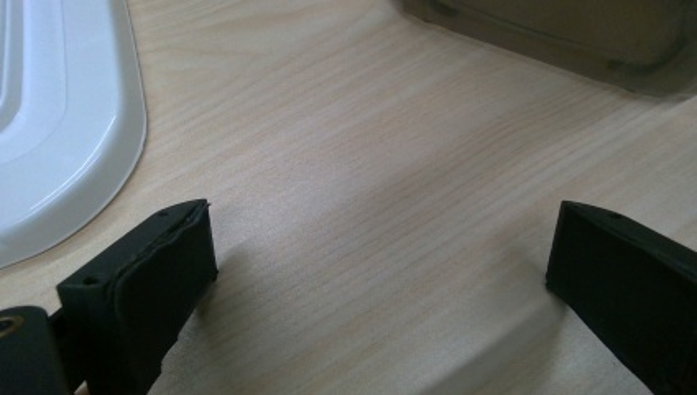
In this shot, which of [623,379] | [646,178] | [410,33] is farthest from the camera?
[410,33]

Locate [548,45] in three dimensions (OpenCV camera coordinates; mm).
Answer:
(78, -60, 139)

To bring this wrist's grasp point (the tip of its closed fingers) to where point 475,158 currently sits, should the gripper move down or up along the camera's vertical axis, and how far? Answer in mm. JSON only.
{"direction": "up", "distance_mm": 20}

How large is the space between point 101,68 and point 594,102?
0.596ft

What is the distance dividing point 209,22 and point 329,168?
0.087m

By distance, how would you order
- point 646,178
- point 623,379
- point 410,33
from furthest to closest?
point 410,33 → point 646,178 → point 623,379

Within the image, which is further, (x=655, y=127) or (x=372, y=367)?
(x=655, y=127)

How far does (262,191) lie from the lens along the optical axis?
114 millimetres

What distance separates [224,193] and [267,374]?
5.5 cm

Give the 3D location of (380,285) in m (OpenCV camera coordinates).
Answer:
(0.009, 0.025, 0.101)

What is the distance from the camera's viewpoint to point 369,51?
0.140m

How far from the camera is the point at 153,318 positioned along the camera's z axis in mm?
66

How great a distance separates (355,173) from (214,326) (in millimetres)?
61

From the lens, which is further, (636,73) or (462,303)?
(636,73)

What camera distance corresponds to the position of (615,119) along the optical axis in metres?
0.126

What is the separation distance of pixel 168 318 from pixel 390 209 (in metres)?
0.067

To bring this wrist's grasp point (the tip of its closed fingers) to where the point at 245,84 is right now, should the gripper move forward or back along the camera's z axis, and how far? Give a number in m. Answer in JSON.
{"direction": "forward", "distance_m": 0.019}

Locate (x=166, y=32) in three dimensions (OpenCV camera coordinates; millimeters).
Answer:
(-74, -68, 145)

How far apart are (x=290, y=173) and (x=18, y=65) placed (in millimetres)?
116

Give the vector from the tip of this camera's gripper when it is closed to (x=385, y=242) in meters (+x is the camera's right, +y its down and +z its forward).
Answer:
(0.001, 0.006, -0.007)

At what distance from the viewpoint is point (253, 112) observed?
5.00 inches

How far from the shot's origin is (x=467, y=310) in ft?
0.321

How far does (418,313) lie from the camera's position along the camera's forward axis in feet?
0.320

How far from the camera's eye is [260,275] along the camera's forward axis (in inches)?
4.03

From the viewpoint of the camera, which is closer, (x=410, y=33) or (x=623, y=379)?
(x=623, y=379)

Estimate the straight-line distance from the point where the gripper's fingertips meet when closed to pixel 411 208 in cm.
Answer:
1.1

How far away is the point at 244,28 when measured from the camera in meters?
0.145
